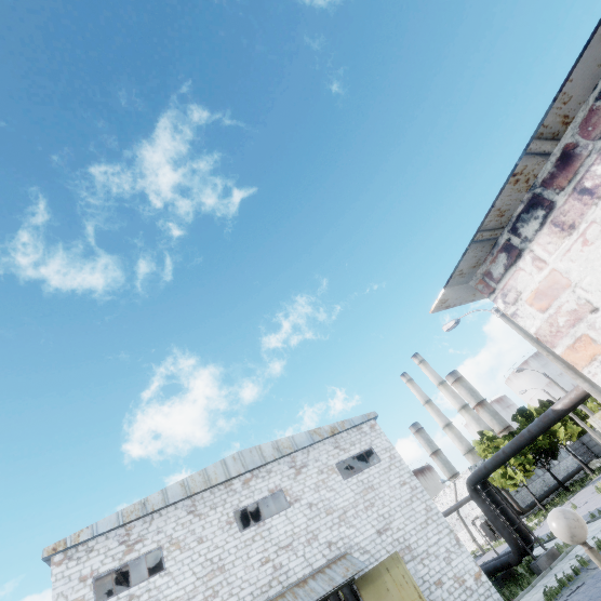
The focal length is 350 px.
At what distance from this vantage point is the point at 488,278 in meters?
2.56

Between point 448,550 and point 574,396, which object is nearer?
point 574,396

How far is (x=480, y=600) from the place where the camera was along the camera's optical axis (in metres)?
16.6

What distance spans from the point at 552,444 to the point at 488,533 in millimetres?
14687

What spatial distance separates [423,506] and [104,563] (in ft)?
54.1

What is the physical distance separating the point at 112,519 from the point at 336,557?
11.0 metres

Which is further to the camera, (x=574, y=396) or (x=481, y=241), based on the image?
(x=574, y=396)

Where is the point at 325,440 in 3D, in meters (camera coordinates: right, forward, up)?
(1.58, 21.49, -8.86)

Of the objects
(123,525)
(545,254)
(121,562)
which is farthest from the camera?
(123,525)

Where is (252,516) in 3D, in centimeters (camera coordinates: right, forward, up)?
(-366, 2552, -1641)

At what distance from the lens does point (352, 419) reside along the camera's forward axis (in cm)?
2268

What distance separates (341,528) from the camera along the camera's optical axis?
58.5 ft

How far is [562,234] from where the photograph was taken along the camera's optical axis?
6.94ft

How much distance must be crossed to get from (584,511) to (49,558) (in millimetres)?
34932

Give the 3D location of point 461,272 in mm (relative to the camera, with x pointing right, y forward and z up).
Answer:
(1154, 2529, 192)

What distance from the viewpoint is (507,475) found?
38471mm

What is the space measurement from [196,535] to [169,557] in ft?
4.58

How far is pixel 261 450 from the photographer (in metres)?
19.9

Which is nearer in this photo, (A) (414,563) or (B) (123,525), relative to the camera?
(B) (123,525)

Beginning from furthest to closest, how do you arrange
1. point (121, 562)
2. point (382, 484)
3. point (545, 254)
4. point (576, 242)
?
point (382, 484) > point (121, 562) > point (545, 254) > point (576, 242)

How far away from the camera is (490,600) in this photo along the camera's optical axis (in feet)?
54.5

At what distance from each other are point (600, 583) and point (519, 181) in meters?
18.1

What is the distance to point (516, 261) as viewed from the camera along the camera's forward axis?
7.79 ft
